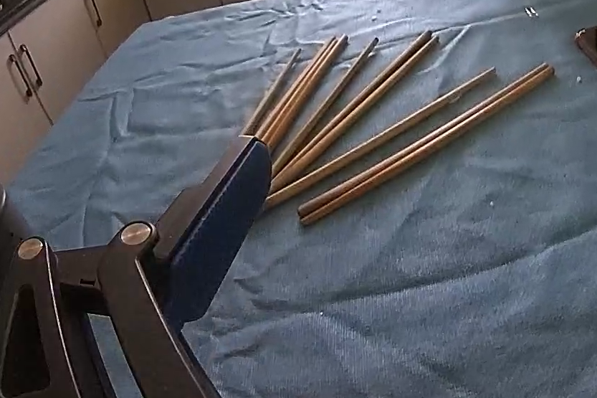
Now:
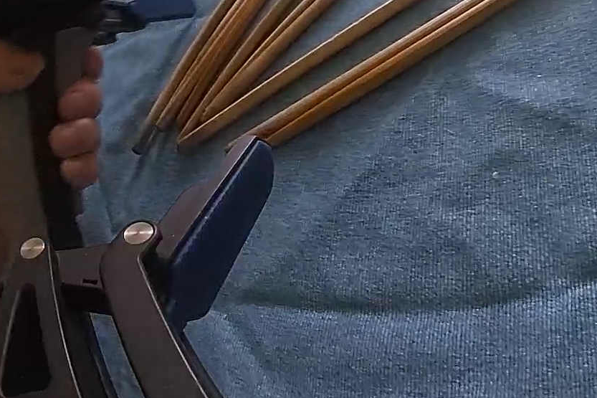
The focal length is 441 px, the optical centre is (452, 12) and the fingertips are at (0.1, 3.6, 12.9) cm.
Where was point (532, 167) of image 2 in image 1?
[511, 197]
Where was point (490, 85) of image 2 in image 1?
[476, 163]
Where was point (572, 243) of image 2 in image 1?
[542, 228]
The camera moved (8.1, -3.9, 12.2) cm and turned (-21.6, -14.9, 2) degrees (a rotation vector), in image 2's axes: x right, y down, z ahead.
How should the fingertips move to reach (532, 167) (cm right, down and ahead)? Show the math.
Same point in image 1: (511, 197)
Lens distortion: too large to triangulate
Estimated depth ≈ 14.2 cm
Right of the camera ≈ 2.7 cm
Down from the camera ≈ 5.3 cm
Offset = (right, down, depth) − fingertips = (2.7, 5.3, 14.2) − (0.1, 3.6, 12.9) = (2.6, 1.7, 1.3) cm
Between the fingers? no
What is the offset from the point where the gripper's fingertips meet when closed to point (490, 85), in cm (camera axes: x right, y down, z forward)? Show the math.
Same point in image 1: (476, 163)
Lens distortion: small
With the camera's turn undone = (476, 163) rotated by (21.6, 14.9, -2) degrees = (595, -10)
Parallax in x = 595 − 490 = 105 px
Pixels from centre = 595 − 452 = 143 px
Depth = (focal length × move right − pixels from centre × move ahead) ÷ parallax = (441 × 8.1 − 143 × 12.2) ÷ 105 = (3572.1 − 1744.6) ÷ 105 = 1827.5 ÷ 105 = 17.4 cm
Right of the camera = (x − centre x) × depth ÷ focal length = (490 − 452) × 17.4 ÷ 441 = 1.5 cm
Down from the camera = (y − centre y) × depth ÷ focal length = (85 − 12) × 17.4 ÷ 441 = 2.9 cm
Offset = (right, down, depth) − fingertips = (1.5, 2.9, 17.4) − (0.1, 3.6, 12.9) = (1.4, -0.7, 4.5) cm
Between the fingers? no
